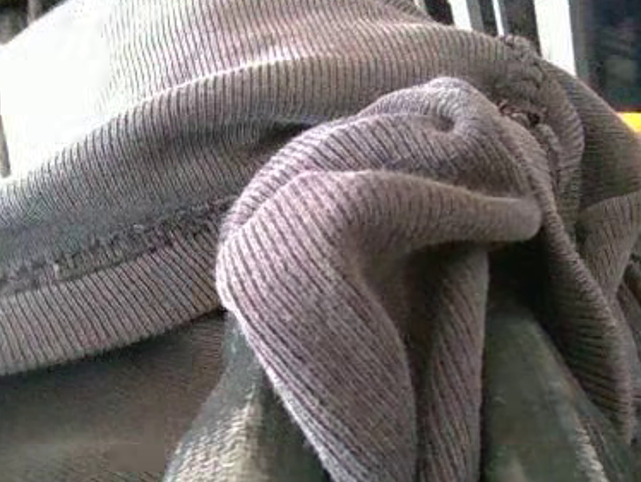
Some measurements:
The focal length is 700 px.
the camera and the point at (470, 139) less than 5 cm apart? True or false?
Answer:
false
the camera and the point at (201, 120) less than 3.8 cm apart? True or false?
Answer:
false
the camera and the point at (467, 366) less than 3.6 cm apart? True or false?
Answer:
false
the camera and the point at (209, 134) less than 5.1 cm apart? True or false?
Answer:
false
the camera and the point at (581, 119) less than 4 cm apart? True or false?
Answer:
false
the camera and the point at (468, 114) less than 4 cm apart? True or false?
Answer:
false
